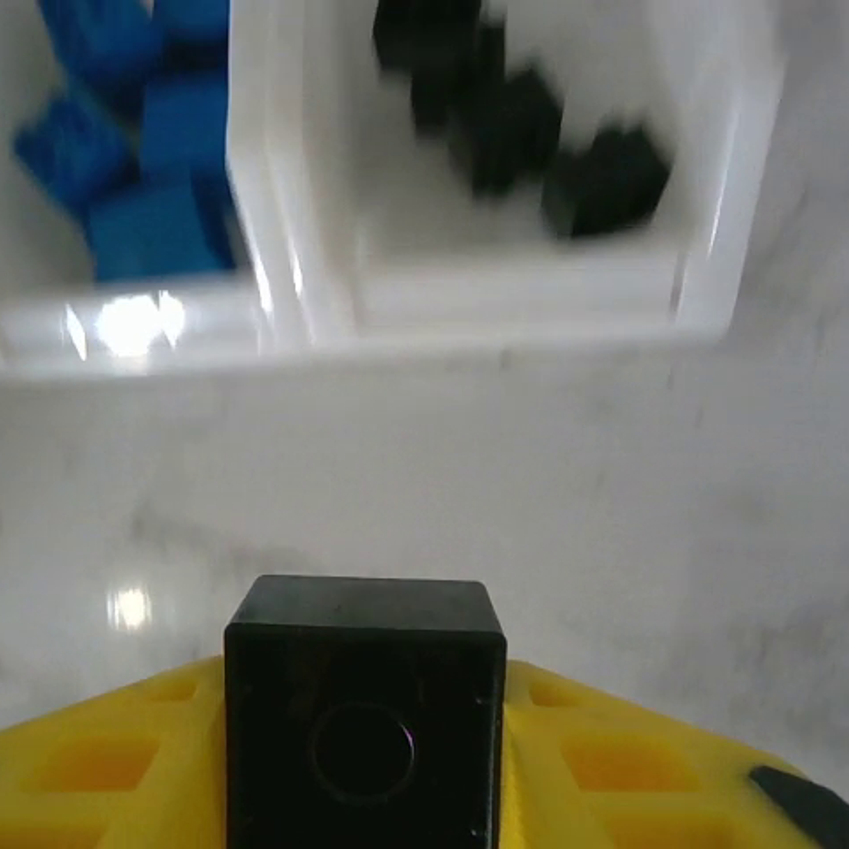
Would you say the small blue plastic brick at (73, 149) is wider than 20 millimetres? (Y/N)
Y
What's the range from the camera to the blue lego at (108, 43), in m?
0.233
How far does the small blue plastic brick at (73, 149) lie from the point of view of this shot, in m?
0.234
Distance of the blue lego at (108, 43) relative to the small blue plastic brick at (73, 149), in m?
0.038
